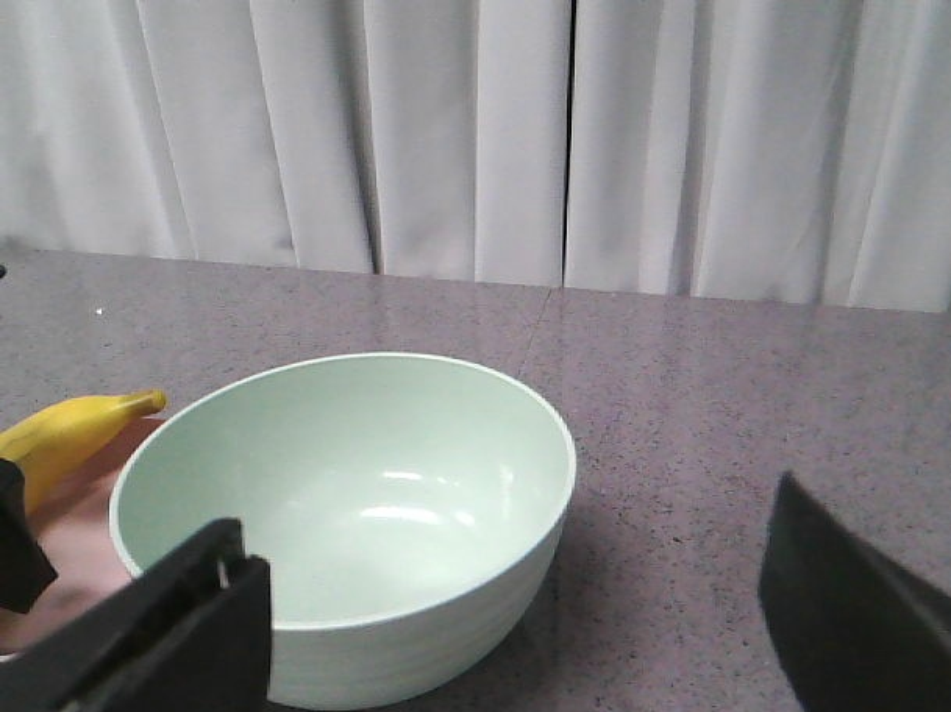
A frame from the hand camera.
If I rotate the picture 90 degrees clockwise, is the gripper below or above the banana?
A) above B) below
B) below
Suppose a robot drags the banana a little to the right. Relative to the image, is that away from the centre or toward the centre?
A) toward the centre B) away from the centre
A) toward the centre
